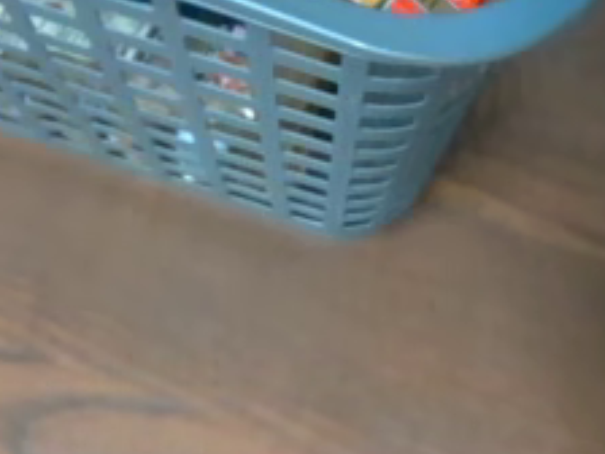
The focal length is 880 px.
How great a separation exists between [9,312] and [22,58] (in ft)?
0.574

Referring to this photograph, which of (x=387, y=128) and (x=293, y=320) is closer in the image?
(x=387, y=128)

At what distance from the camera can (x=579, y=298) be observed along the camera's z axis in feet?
1.745

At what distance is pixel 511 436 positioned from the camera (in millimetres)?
498

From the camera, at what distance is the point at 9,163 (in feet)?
1.861

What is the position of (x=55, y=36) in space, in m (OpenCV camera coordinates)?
(-0.099, -0.076, 0.377)

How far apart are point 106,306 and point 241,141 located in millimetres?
164

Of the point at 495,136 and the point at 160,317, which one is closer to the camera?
the point at 160,317

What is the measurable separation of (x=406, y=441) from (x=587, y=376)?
118 mm

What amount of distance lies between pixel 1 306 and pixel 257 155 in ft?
0.650

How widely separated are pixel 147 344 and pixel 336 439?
4.89 inches

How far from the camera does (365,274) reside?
0.538 metres

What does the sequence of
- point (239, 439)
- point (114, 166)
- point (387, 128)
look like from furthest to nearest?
point (114, 166)
point (239, 439)
point (387, 128)

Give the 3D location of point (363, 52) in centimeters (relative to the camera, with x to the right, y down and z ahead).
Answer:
(1.9, -5.3, 27.4)

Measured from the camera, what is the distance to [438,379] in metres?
0.512

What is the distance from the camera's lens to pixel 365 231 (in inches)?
21.11

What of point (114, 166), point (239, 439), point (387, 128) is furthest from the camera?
point (114, 166)

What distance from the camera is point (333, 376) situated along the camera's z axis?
0.513 m

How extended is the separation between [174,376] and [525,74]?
307 mm

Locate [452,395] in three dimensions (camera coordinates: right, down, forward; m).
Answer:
(0.090, 0.100, 0.508)

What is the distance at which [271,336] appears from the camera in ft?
1.716

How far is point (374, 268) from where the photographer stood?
0.540 meters
